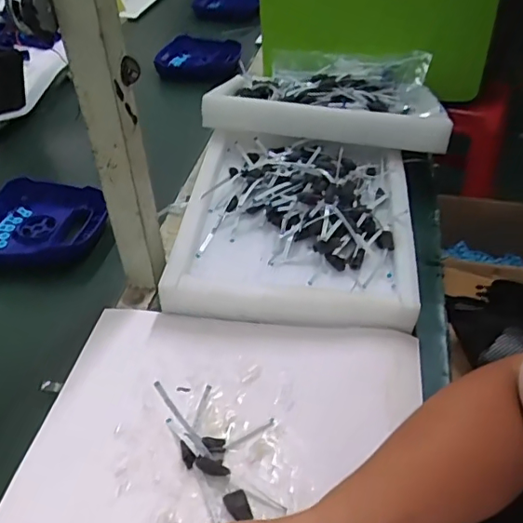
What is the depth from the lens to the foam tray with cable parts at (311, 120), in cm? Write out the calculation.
Edge pixels: (202, 98), (452, 122)
Physical span across the line of sight ≈ 40.9 cm
Apparent span = √((452 - 202)² + (122 - 98)²) = 251 px
Focal length ≈ 530 px
Distance from the camera = focal length · physical span / apparent span = 530 · 40.9 / 251 = 86.4 cm
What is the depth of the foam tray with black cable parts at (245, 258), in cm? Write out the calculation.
Edge pixels: (161, 277), (418, 275)
Physical span across the line of sight ≈ 33.7 cm
Apparent span = √((418 - 161)² + (277 - 275)²) = 257 px
Distance from the camera = focal length · physical span / apparent span = 530 · 33.7 / 257 = 69.5 cm
